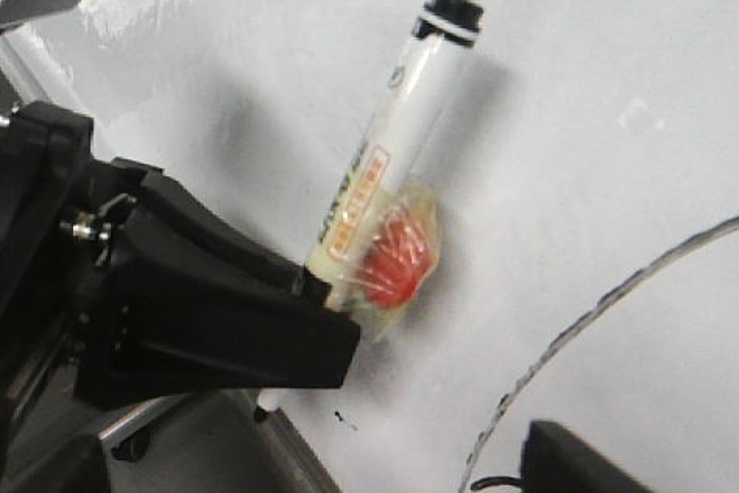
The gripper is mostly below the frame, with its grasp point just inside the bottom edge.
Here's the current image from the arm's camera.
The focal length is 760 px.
How deep is the marker at (423,81) relative to the fingertips, in the gripper's pointing direction? Roughly is fine.
Roughly 4 inches.

The gripper needs to line up with the marker at (423,81); what side-to-side move does that take? Roughly is fine.
Best guess: 1 inch right.

Given the wrist camera frame, should the end effector be moved up or down to point directly at the marker at (423,81)?
Go up to aim at the marker at (423,81).

